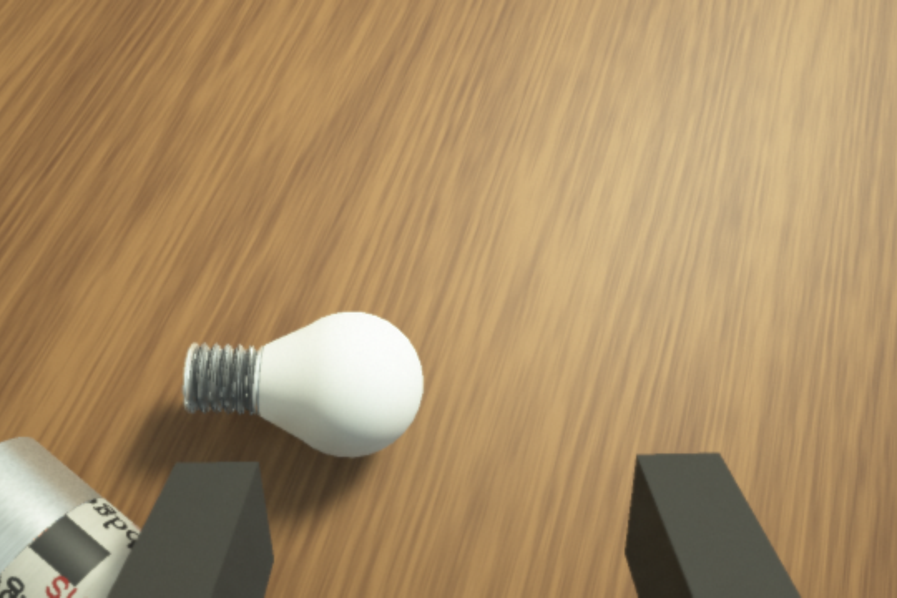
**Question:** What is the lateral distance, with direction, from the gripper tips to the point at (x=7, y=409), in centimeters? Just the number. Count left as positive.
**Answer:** 8.9

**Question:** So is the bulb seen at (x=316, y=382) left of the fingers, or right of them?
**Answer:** left

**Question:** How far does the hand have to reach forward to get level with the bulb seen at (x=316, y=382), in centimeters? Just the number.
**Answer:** 1.8

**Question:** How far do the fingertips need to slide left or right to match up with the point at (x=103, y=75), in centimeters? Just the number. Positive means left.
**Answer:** 8.5

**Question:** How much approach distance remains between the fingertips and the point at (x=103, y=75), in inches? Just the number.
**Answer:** 3.6

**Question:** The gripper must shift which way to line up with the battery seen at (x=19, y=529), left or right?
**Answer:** left

